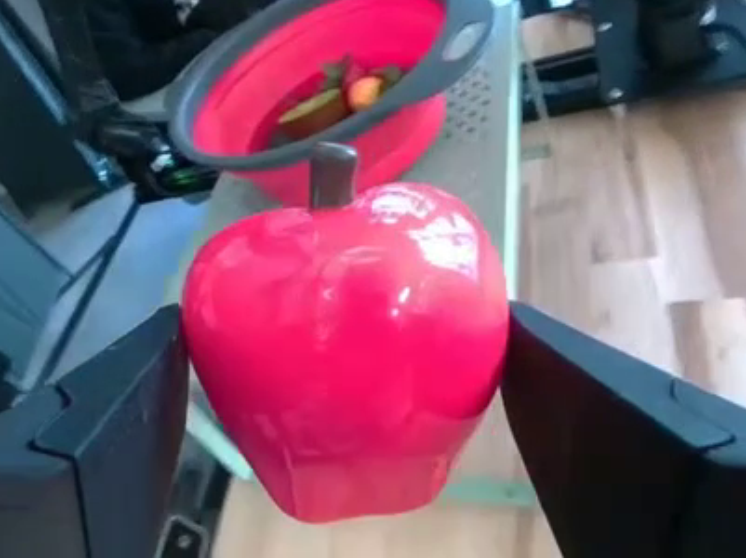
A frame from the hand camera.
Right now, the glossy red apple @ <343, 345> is 2.5 centimeters from the gripper tips.
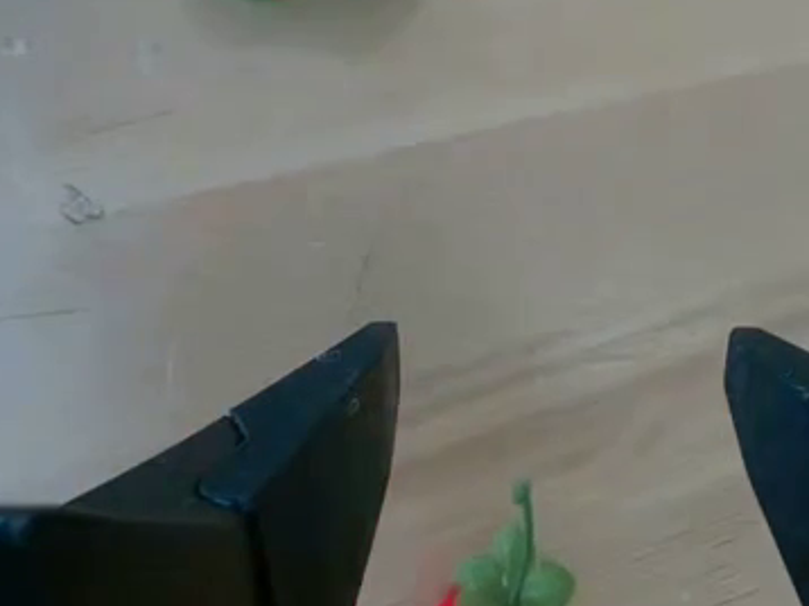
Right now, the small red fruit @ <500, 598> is 6.7 centimeters from the gripper tips.
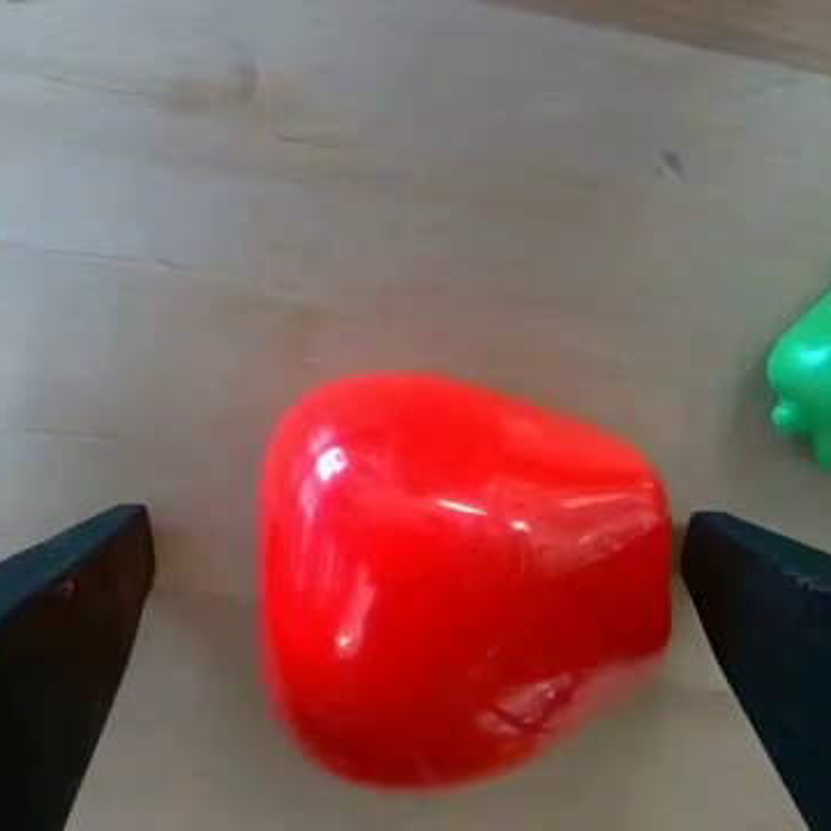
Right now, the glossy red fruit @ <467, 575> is 2.7 centimeters from the gripper tips.
